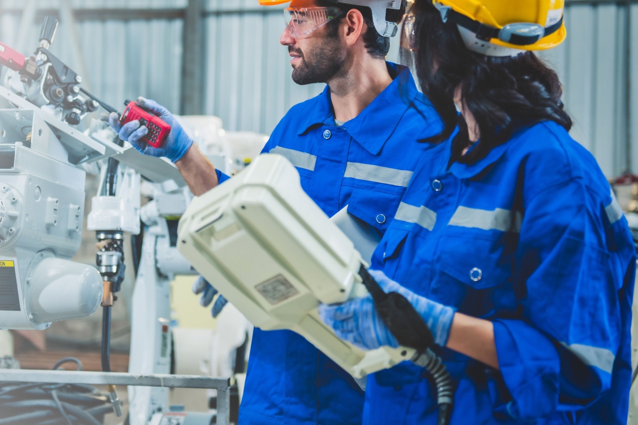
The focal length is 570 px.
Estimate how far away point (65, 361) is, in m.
2.50
